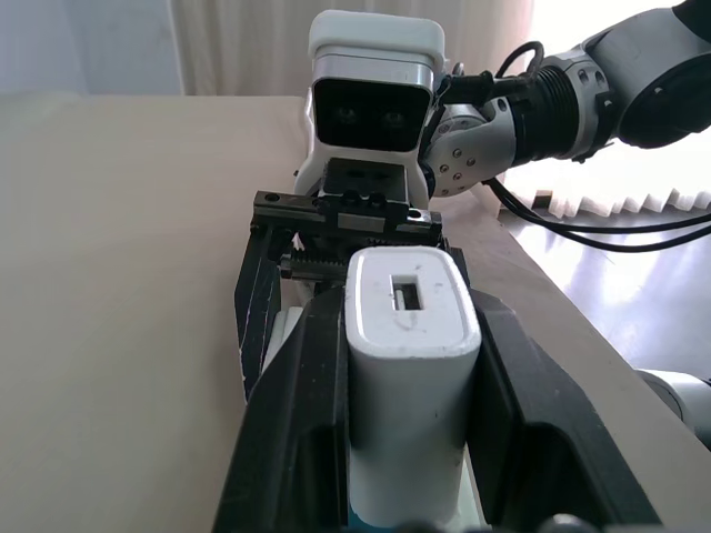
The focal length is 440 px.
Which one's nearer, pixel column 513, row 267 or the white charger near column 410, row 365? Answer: The white charger near column 410, row 365, it seems.
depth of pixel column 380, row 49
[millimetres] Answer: The camera is 141 millimetres from pixel column 380, row 49.
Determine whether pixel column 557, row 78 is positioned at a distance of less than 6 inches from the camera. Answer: nope
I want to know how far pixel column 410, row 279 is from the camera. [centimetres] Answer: Approximately 8.7 centimetres.
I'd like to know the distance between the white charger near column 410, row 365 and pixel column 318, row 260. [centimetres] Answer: It's about 12.7 centimetres.
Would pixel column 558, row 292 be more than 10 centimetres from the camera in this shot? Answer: yep
